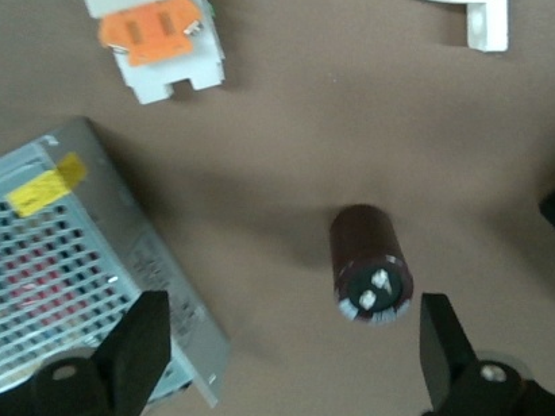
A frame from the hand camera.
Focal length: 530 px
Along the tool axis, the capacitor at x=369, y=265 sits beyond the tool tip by 2.2cm.
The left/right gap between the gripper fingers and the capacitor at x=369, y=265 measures 2.5cm to the right.
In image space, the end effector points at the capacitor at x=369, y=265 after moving up.
